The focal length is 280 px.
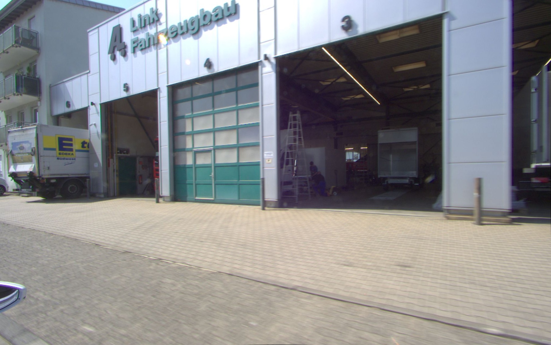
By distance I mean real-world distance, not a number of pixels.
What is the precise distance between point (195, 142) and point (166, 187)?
2.37 meters

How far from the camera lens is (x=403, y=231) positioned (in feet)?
19.4

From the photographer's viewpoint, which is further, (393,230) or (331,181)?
(331,181)

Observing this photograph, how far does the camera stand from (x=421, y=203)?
10156mm

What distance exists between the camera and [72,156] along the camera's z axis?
14.8m

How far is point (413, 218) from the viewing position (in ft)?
23.1

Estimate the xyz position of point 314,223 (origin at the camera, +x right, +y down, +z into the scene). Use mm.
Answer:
(959, 1075, 6917)

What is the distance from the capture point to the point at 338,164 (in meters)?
20.0

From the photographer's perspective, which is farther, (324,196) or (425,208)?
(324,196)

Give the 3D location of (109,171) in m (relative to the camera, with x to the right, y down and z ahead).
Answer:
(-9.31, -0.35, 15.77)

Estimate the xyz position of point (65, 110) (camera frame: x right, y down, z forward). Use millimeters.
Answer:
(-12603, -3846, 16842)

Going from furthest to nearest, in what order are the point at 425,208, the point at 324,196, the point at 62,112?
the point at 62,112
the point at 324,196
the point at 425,208

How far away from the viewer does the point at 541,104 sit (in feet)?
25.1

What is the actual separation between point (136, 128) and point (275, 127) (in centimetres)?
1196

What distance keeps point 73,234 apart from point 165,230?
2058mm

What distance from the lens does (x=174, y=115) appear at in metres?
12.1

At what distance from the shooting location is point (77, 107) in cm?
1600

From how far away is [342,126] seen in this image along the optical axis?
97.4 ft

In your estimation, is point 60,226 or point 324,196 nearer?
point 60,226

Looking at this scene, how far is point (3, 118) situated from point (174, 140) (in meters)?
19.2

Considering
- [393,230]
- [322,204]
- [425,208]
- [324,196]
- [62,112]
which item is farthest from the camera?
[62,112]

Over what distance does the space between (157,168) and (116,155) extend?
3161mm

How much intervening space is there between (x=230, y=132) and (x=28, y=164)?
11.0m
